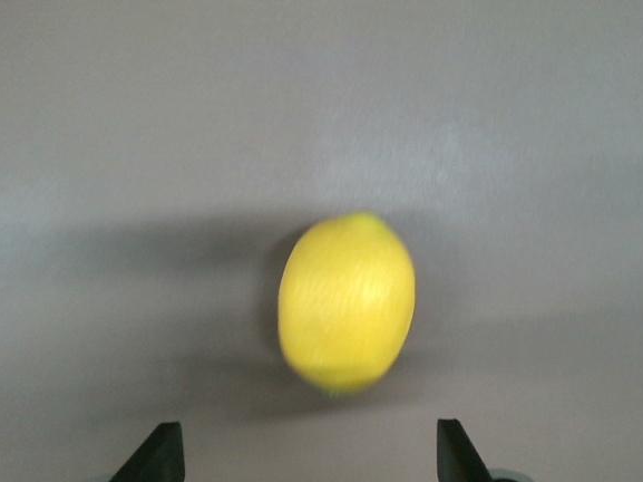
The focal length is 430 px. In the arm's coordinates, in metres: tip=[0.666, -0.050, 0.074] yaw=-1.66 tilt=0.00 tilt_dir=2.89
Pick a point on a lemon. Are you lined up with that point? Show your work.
Lemon: pixel (346, 304)
Going straight down, the gripper lands at: (315, 390)
Error right in the image ≈ 0.014 m
Error up in the image ≈ 0.043 m
Image right, in the arm's axes = (cos(yaw), sin(yaw)) = (cos(-1.66), sin(-1.66)) = (-0.089, -0.996)
Image up, in the arm's axes = (-sin(yaw), cos(yaw)) = (0.996, -0.089)
Move = error right × image right + error up × image up = 0.014 × (-0.089, -0.996) + 0.043 × (0.996, -0.089) = (0.042, -0.018) m
New position = tip + move = (0.666, -0.050) + (0.042, -0.018) = (0.708, -0.068) m
Distance to move = √(0.042² + (-0.018)²) = 0.046 m
Lined up (within 0.02 m)? 0.046 ≥ 0.02, so no
